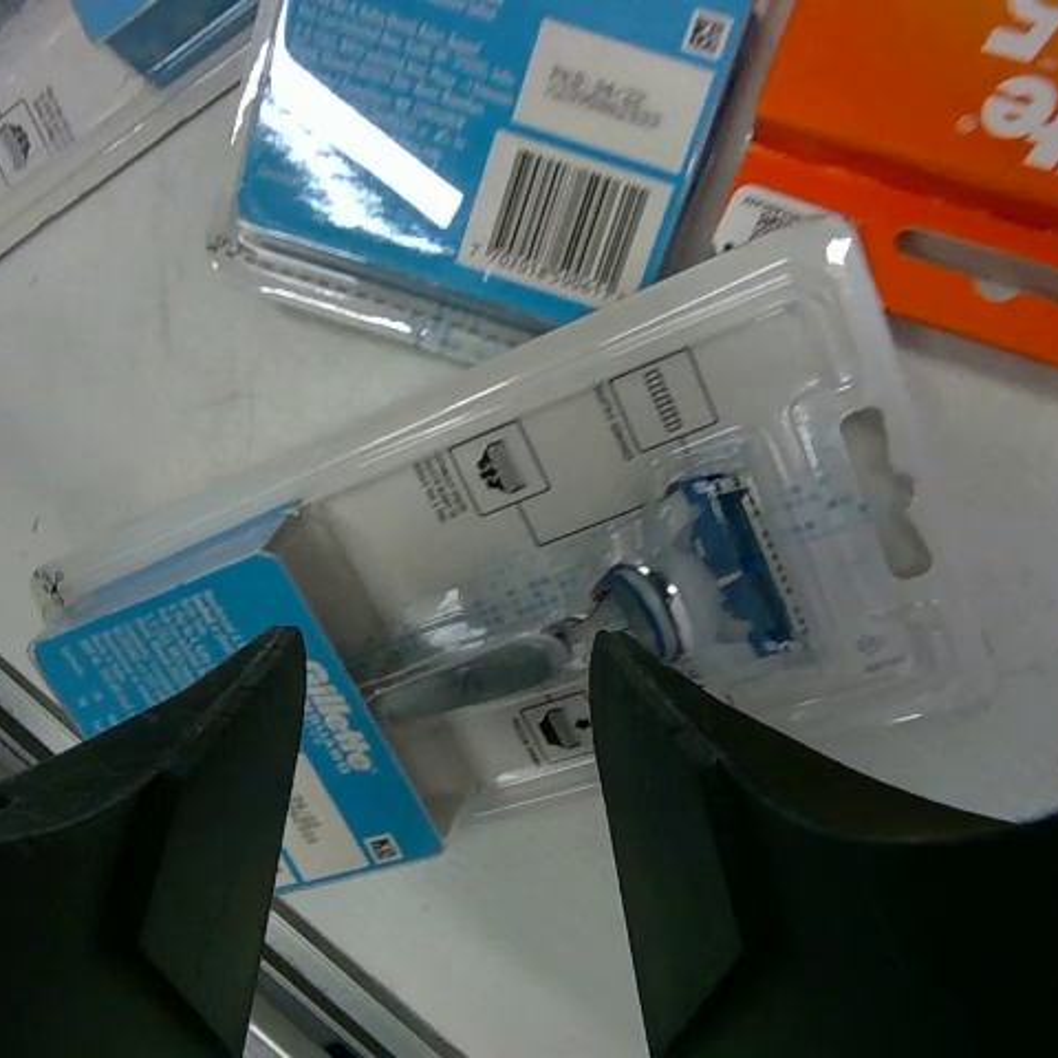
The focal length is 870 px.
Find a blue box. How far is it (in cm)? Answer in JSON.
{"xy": [463, 153], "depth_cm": 15.8}
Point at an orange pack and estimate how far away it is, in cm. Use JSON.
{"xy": [977, 131], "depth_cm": 14.1}
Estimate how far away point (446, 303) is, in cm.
17.8
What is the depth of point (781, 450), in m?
0.163
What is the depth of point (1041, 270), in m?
0.148
